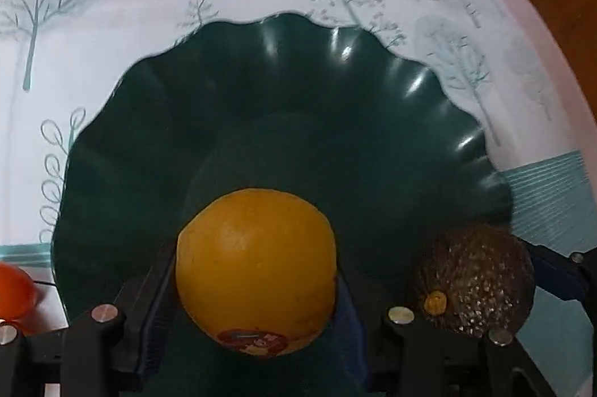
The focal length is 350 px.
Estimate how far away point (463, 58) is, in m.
0.247
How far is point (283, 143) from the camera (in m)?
0.176
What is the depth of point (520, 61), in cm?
27.4
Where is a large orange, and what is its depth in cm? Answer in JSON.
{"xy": [257, 266], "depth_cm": 8.6}
